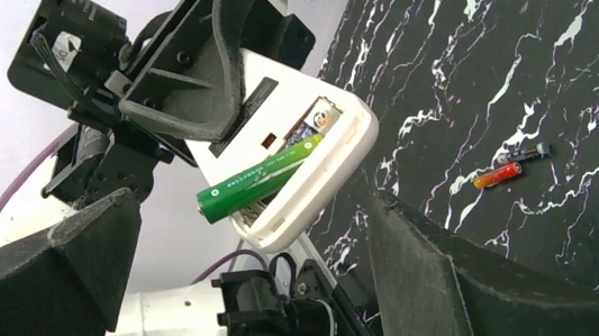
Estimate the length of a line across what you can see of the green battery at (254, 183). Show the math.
Real span: about 3.4 cm
Edges: (200, 211), (305, 158)
Span in pixels = sqrt((305 - 200)^2 + (211 - 158)^2) = 118 px
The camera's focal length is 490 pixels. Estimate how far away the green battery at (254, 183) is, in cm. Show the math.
Depth = focal length * real span / span in pixels = 490 * 3.4 / 118 = 14.1 cm
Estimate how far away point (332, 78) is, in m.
0.719
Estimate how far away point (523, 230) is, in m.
0.387
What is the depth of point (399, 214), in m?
0.116
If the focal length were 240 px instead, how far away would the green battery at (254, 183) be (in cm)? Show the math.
Depth = focal length * real span / span in pixels = 240 * 3.4 / 118 = 6.9 cm
